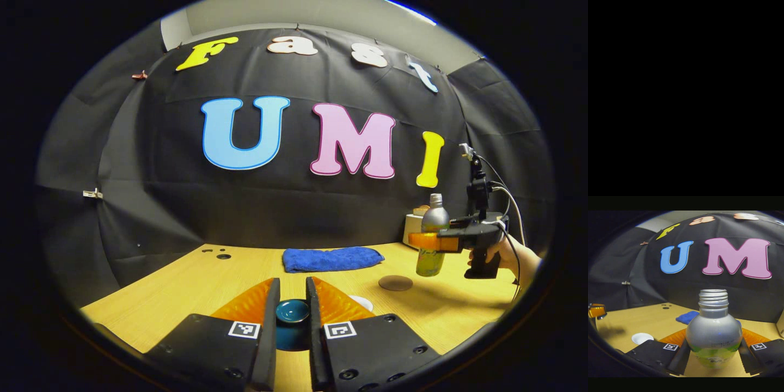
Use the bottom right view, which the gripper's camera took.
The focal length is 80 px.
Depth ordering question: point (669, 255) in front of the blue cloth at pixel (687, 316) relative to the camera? no
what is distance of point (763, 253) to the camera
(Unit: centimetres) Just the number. 21.2
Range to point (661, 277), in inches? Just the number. 27.0
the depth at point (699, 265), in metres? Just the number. 0.447
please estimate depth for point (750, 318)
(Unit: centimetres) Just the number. 35.6
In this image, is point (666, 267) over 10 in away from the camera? yes
